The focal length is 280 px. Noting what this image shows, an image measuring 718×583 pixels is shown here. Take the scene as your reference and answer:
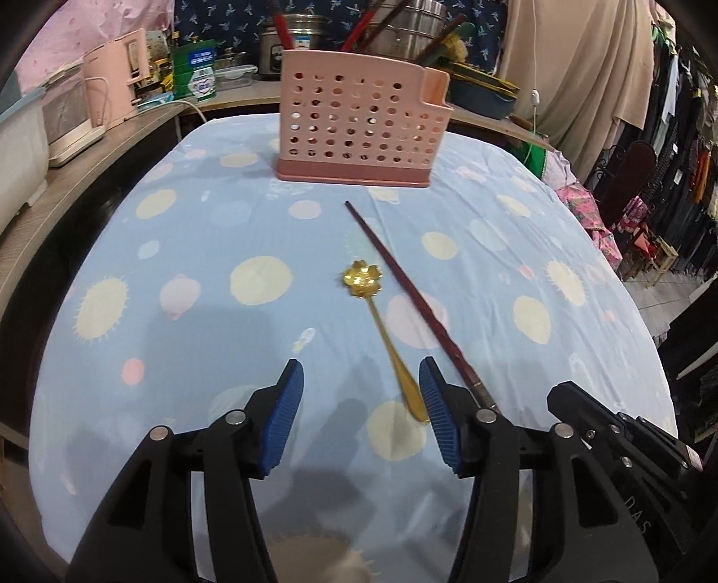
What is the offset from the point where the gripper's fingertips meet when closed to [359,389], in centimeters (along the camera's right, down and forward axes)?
(0.0, 2.2, 2.2)

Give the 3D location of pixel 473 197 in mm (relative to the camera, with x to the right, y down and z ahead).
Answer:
(143, -117, 314)

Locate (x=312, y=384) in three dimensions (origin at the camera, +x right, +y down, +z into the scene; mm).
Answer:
(-27, 53, 150)

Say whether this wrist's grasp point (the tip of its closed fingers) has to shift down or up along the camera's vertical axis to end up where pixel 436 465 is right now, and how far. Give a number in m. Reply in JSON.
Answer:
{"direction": "down", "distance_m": 0.062}

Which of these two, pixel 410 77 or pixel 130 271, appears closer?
pixel 130 271

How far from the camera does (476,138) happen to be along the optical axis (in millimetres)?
712

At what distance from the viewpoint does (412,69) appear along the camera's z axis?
19.7cm

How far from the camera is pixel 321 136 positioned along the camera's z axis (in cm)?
24.8

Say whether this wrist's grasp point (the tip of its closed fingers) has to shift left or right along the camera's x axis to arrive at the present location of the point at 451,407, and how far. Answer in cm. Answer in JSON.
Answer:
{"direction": "right", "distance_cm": 3.0}

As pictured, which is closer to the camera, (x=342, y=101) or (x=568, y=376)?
(x=568, y=376)

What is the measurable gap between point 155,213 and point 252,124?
27.7cm

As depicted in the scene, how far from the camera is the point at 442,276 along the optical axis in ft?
0.72

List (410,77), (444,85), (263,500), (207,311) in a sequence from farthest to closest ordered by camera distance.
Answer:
(444,85), (410,77), (207,311), (263,500)

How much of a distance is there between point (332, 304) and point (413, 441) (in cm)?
10.3

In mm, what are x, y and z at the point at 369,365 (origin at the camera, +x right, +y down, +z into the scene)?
(6, 45, 162)

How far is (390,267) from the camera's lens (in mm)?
215

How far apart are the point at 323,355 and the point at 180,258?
14.5 centimetres

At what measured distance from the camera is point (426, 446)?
0.13 m

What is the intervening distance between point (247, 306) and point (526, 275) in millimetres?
248

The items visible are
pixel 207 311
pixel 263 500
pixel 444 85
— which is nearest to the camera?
pixel 263 500

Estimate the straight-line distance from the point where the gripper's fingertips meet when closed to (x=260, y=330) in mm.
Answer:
73

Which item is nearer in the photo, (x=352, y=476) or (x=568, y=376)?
(x=352, y=476)

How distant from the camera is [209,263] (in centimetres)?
19.4

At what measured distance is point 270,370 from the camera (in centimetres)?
15.1

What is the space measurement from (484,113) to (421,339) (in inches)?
33.26

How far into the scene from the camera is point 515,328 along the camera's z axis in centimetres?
19.4

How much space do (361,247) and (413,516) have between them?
19.8 cm
